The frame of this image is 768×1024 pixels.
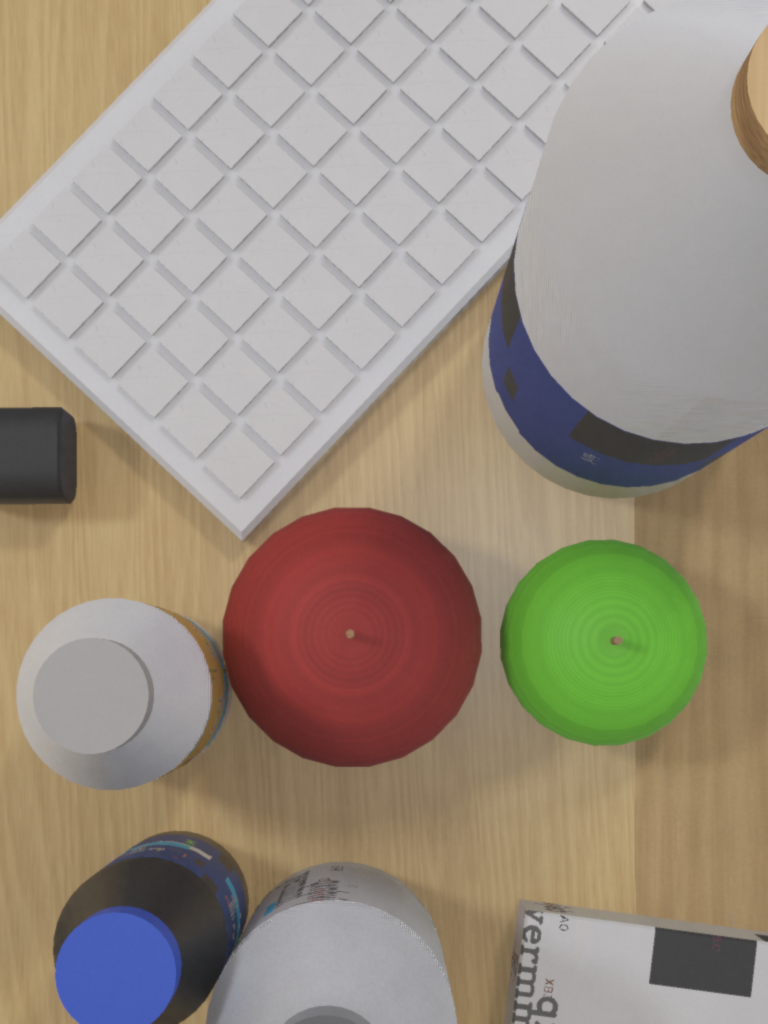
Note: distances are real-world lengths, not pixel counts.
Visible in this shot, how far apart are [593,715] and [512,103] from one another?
0.201 metres

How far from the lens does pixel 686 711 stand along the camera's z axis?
0.631 m

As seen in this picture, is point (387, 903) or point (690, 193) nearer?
point (690, 193)

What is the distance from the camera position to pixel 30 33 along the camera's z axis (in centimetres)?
64.9

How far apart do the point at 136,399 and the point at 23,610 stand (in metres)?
0.079

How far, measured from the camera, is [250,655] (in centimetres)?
57.1

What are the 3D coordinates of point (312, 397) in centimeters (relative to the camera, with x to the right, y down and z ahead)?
(-2.3, -3.7, 62.2)

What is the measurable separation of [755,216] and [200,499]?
0.298 m

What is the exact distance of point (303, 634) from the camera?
0.561 meters

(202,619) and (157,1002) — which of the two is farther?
(202,619)

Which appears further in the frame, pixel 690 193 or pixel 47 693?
pixel 47 693

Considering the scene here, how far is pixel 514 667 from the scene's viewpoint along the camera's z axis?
1.935 ft

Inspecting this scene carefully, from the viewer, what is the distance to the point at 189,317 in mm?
624

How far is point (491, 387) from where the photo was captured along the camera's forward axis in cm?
61.1

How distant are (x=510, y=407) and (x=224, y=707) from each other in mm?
130

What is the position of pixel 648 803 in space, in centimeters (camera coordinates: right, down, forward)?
(8.6, 9.5, 62.8)

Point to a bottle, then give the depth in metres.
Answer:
[121, 693], 0.502 metres

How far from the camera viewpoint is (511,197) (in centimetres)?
63.0
